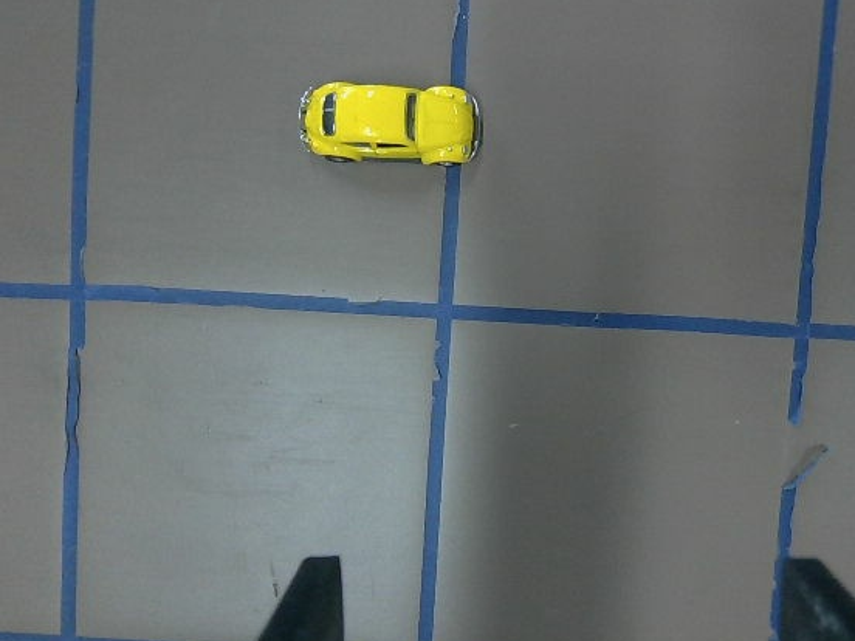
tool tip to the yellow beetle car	13.5 in.
